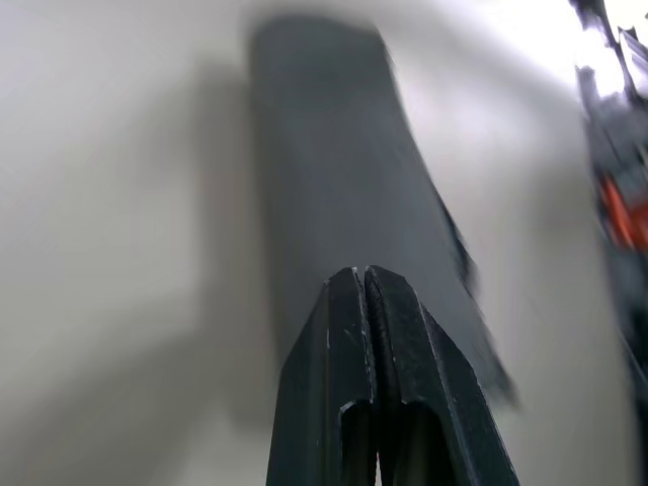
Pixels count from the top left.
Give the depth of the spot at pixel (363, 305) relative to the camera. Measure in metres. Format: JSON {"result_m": 0.078}
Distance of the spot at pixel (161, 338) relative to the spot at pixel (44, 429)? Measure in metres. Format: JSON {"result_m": 0.032}
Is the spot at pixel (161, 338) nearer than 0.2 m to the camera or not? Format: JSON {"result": true}
